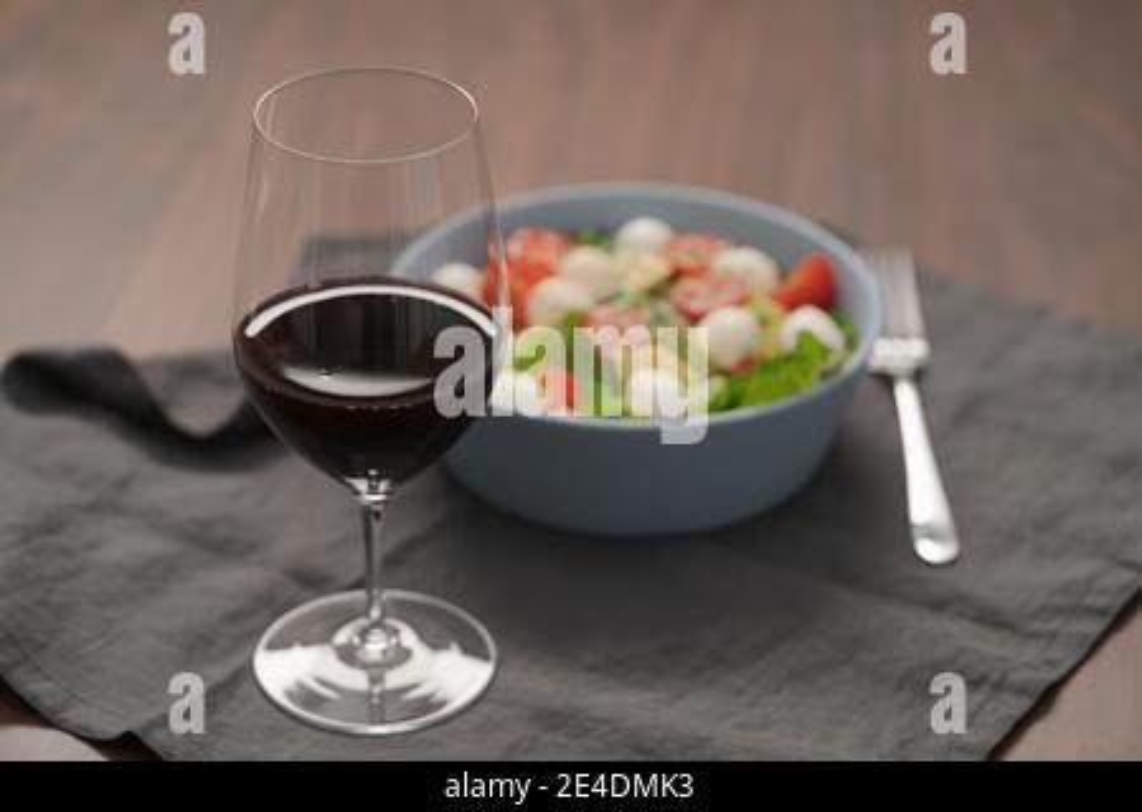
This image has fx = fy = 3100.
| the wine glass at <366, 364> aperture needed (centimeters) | 8.4 |
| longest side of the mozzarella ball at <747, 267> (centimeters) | 2.8 |
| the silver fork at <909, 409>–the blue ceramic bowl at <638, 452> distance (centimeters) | 14.6 |
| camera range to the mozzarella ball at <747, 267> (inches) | 48.1 |
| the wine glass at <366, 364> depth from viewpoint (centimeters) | 100.5 |
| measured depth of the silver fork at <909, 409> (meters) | 1.210 |
